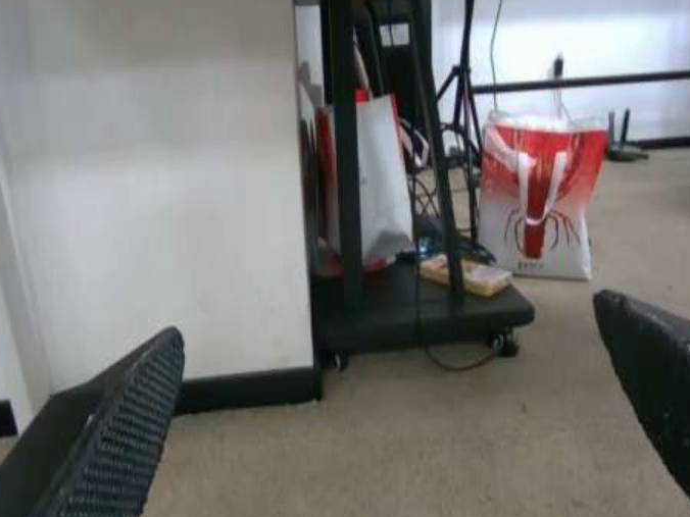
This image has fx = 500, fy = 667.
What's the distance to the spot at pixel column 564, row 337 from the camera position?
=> Its depth is about 102.3 centimeters.
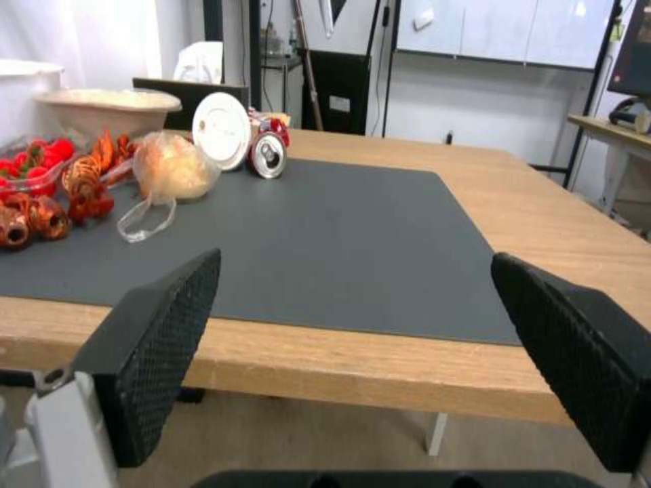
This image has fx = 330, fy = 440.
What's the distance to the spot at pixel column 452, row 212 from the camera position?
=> Its depth is about 45.2 centimeters.
